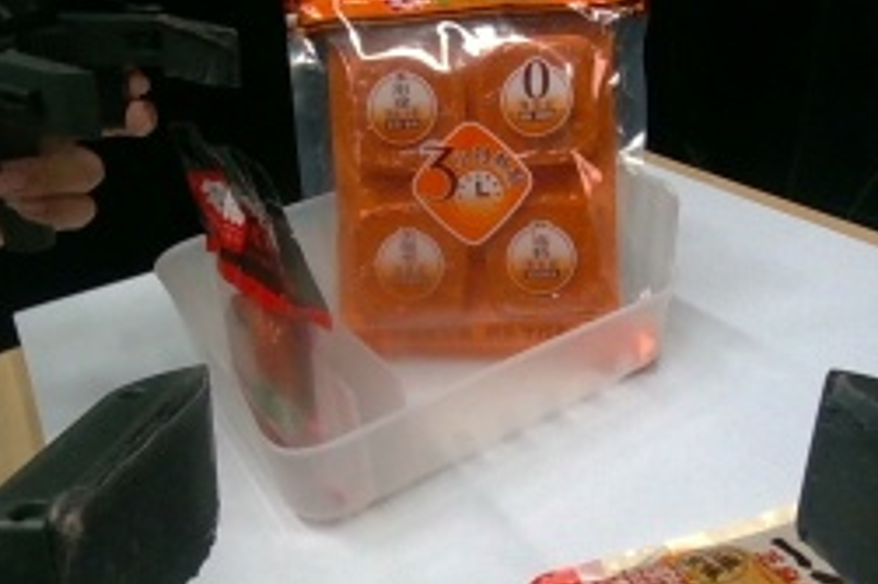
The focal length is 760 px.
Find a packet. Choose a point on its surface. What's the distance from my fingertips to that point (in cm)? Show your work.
Where the fingertips would meet: pixel (492, 421), depth ≈ 11.2 cm
Packet: pixel (466, 61), depth ≈ 37.9 cm
Ahead = object depth - fingertip depth = 37.9 - 11.2 = 26.7 cm
Right of the fingertips ≈ 0.9 cm
Down from the fingertips ≈ -16.4 cm
Straight-line distance = sqrt(ahead^2 + right^2 + down^2) = sqrt(26.7^2 + 0.9^2 + (-16.4)^2) = 31.3 cm
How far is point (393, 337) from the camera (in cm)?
41.7
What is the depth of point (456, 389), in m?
0.327
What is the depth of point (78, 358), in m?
0.479
